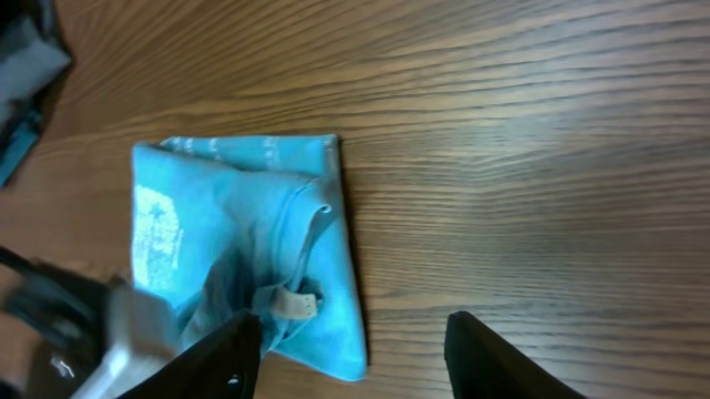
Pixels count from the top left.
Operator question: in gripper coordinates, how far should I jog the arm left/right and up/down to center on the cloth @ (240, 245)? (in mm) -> left 86 mm / down 75 mm
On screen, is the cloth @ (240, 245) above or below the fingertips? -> above
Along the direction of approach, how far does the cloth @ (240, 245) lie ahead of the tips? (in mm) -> about 161 mm
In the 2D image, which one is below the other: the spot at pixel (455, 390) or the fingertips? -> the spot at pixel (455, 390)
